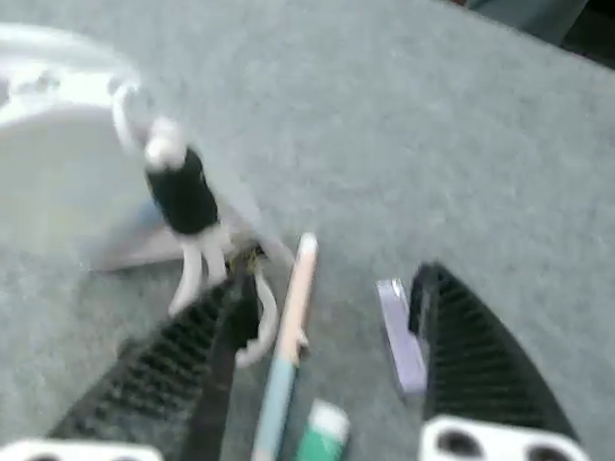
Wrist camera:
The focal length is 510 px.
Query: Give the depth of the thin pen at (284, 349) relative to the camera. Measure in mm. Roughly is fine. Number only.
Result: 283
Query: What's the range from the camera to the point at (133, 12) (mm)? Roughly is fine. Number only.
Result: 398
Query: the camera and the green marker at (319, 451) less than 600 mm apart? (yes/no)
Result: yes
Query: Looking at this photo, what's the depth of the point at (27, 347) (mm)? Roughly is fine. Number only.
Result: 297
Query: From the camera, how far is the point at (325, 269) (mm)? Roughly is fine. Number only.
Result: 319
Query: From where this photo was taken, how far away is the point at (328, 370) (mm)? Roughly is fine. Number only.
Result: 292
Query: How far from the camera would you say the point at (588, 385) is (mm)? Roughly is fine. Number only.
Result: 289
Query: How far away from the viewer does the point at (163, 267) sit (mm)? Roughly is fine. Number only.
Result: 320
